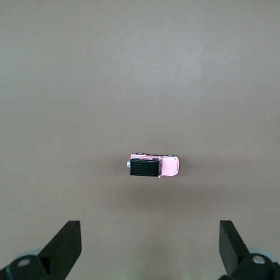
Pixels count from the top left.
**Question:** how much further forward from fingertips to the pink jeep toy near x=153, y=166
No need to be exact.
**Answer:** 41 cm

